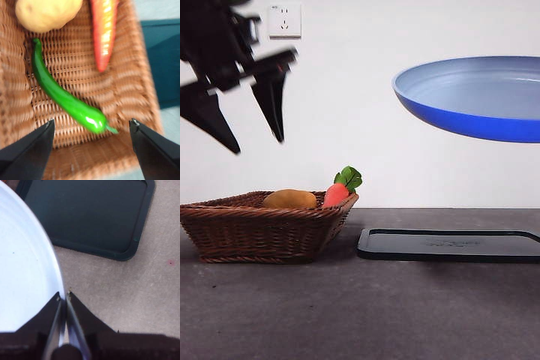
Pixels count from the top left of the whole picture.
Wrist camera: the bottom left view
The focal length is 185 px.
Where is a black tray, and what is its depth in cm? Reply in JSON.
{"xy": [88, 208], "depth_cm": 34.9}
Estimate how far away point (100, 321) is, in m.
0.091
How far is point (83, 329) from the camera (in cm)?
8.2
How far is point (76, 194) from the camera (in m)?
0.364
